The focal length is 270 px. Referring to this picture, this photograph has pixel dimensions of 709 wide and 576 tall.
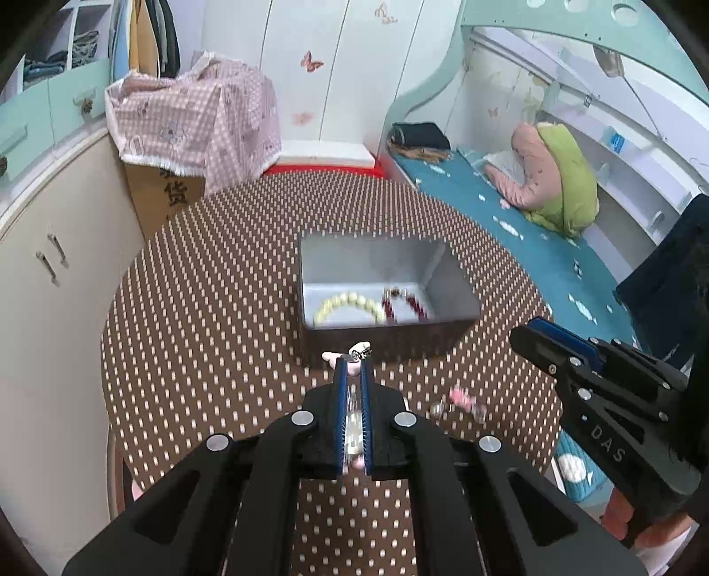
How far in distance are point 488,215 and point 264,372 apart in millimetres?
1227

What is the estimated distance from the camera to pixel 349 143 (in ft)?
4.94

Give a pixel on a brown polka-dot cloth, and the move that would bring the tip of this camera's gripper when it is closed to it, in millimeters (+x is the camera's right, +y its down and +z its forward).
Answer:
[200,310], offset (-156, -22, 112)

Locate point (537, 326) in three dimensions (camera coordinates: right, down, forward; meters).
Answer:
(0.114, 0.019, 0.145)

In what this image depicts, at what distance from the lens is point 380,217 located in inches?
15.61

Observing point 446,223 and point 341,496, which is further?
point 446,223

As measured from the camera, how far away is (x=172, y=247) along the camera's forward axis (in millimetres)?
290

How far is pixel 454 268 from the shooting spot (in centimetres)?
25.0

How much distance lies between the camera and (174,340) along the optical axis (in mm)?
218

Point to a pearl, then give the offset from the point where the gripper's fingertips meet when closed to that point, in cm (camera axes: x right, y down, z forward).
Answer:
(459,401), offset (9.4, 6.0, 9.4)

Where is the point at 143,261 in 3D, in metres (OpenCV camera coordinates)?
(-0.267, -0.045, 0.267)

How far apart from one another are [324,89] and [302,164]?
50.6 cm

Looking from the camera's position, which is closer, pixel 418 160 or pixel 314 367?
pixel 314 367

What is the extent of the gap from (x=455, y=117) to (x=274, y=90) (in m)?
1.15

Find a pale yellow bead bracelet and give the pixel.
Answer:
(350, 300)

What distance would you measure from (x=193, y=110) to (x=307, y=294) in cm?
80.2

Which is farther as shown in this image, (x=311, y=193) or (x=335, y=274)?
(x=311, y=193)

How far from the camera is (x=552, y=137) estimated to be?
1.03 m

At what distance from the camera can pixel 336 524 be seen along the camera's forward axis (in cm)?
14.7

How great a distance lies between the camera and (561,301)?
0.83 metres

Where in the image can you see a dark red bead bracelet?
[405, 304]
